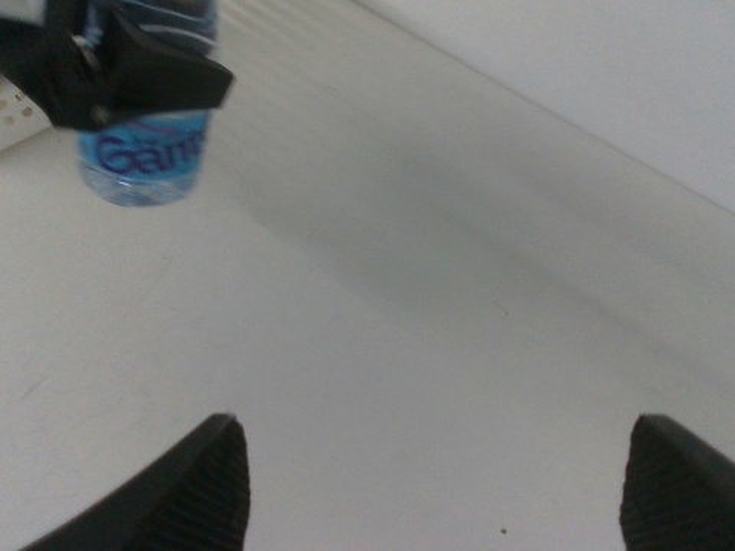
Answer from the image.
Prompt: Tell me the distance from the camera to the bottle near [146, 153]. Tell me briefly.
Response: I'd estimate 34.8 centimeters.

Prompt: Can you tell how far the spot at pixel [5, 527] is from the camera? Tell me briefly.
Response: The spot at pixel [5, 527] sits about 39.8 centimeters away.

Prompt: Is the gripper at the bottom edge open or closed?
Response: The gripper is open, with its two fingers spread wide apart.

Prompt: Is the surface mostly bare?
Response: Yes, mostly bare.

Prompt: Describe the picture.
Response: A clear plastic bottle with a blue label is at the upper left with a black gripper-like part across it, above a plain pale surface, while two dark ridged gripper fingers show at the bottom corners.

